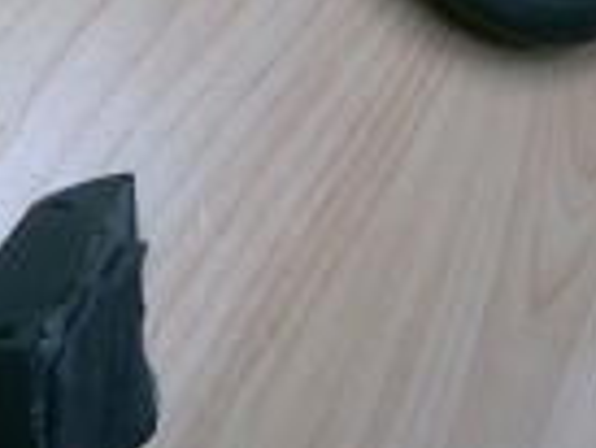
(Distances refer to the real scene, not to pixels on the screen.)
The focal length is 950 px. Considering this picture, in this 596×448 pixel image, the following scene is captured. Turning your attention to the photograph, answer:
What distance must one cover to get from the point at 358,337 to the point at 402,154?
5.3cm

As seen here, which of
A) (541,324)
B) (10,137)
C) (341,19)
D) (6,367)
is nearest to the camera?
(6,367)

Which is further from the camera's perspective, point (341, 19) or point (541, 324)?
point (341, 19)

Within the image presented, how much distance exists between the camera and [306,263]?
213 mm

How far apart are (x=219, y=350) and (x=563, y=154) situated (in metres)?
0.115

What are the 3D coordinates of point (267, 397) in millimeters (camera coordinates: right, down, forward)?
(-6, 36, 194)

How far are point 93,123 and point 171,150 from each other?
0.018m

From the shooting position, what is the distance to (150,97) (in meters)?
0.220

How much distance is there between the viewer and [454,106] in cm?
25.0

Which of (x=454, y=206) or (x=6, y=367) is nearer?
(x=6, y=367)

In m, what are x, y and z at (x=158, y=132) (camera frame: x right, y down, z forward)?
(-0.032, -0.021, 0.216)

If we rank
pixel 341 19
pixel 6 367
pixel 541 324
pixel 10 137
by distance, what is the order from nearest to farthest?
pixel 6 367
pixel 10 137
pixel 541 324
pixel 341 19

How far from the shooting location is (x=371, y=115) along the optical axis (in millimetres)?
240

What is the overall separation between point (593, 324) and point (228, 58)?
0.111 m

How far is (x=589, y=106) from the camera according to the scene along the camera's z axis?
0.876ft

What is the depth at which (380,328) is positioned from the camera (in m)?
0.211

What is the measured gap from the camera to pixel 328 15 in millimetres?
251

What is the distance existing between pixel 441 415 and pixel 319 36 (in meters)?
0.102

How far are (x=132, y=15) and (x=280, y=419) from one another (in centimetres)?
10.5

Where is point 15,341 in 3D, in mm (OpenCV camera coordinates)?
(-22, 9, 72)

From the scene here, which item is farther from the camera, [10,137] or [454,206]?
[454,206]

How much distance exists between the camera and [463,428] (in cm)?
20.6

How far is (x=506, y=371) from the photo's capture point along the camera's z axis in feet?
0.709
